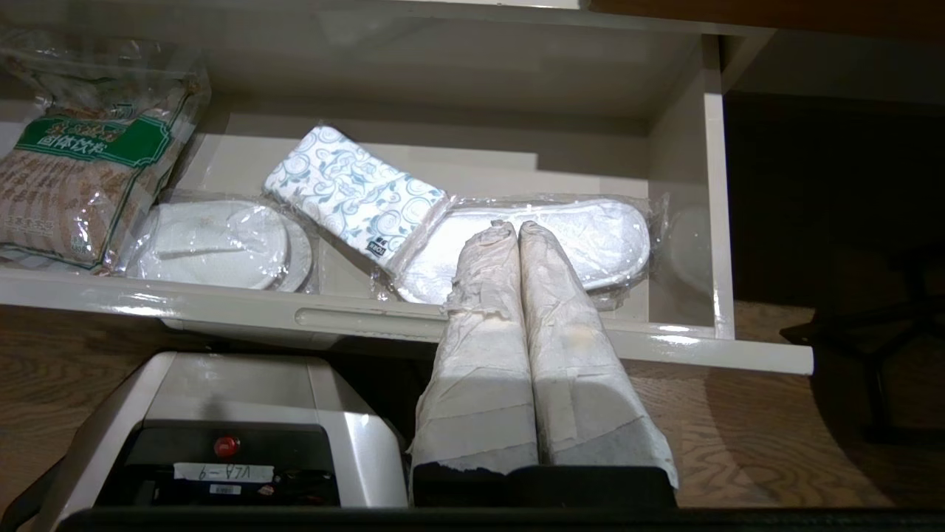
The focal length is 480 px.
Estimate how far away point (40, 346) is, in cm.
89.5
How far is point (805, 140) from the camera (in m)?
1.005
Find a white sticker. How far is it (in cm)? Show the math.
Location: (192, 471)
Endpoints: (174, 471), (272, 474)
Size in the image = √((272 - 174)² + (474 - 471)²) = 98 px
Actual size ≈ 12.6 cm
Distance from the camera = focal length × actual size / size in the image = 480 × 12.6 / 98 = 61.7 cm
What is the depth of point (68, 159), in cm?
49.9
